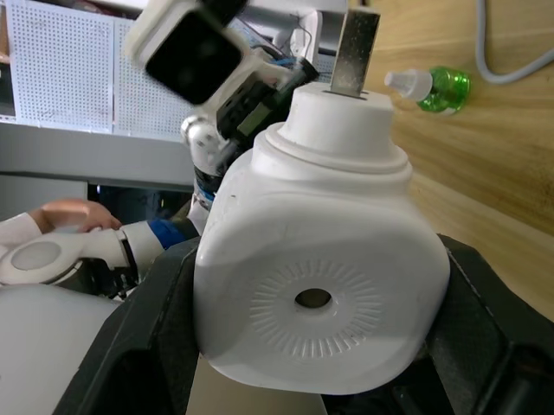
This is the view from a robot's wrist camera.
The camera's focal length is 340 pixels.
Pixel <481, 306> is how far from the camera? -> approximately 6.2 cm
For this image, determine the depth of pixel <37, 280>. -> approximately 27.9 cm
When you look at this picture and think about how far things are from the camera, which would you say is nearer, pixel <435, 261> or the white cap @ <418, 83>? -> pixel <435, 261>
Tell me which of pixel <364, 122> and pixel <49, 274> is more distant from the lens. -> pixel <49, 274>
